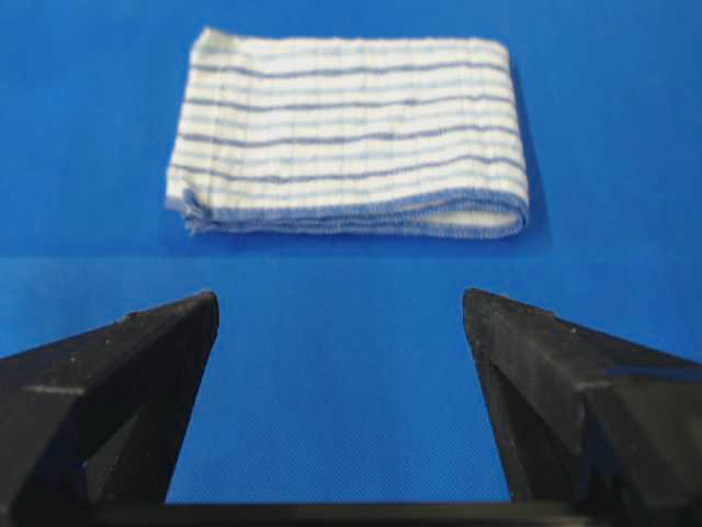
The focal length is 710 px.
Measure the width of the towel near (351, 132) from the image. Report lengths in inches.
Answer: ~7.0 in
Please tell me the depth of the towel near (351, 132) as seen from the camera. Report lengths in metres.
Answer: ~0.374 m
